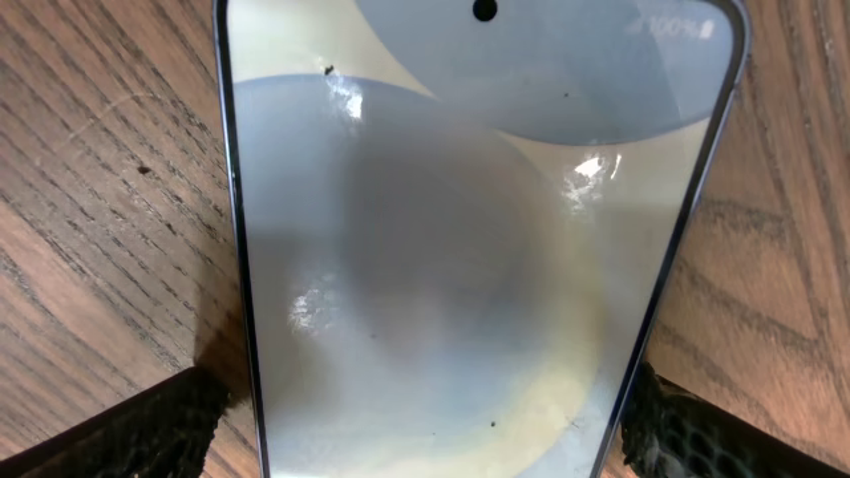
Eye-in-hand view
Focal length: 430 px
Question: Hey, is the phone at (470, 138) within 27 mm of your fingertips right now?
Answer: Nope.

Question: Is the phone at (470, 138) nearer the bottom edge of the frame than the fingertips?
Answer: Nope.

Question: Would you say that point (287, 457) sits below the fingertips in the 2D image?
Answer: Yep.

